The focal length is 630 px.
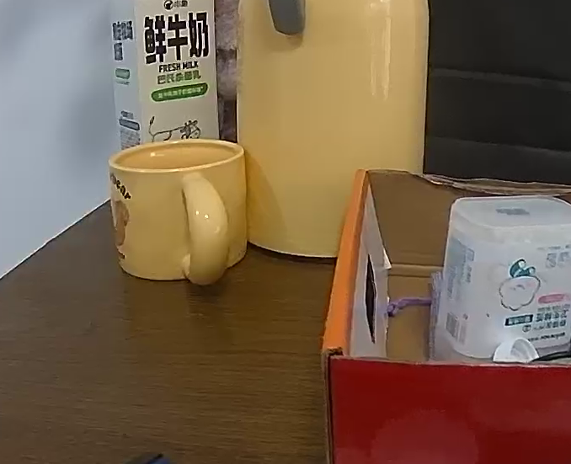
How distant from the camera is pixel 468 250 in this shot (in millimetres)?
264

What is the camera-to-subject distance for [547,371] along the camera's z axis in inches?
6.90

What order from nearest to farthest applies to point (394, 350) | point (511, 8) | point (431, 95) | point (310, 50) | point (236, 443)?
1. point (236, 443)
2. point (394, 350)
3. point (310, 50)
4. point (511, 8)
5. point (431, 95)

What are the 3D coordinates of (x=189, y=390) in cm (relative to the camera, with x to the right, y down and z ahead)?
(-4.8, 7.6, 29.8)

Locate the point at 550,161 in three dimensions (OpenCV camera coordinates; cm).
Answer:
(23.2, -6.7, 52.2)

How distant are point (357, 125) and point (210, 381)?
0.203 metres

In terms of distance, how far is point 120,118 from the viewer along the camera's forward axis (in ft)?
1.828

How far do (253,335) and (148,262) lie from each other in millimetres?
110

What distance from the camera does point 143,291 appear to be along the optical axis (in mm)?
406

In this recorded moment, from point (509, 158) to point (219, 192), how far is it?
0.273m

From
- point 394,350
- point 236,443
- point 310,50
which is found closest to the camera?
point 236,443

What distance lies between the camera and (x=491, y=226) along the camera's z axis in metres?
0.260

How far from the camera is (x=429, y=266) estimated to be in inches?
15.95

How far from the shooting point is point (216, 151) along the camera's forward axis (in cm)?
46.8

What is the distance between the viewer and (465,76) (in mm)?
525

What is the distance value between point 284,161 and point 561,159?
259 millimetres

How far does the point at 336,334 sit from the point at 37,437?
157mm

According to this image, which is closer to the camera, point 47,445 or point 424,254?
point 47,445

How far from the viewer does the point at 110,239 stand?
50.2 centimetres

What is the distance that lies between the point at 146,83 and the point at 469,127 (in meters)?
0.280

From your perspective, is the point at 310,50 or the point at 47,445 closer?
the point at 47,445

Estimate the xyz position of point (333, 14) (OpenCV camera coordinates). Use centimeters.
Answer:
(2.8, -14.1, 39.1)

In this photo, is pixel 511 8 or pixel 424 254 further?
pixel 511 8
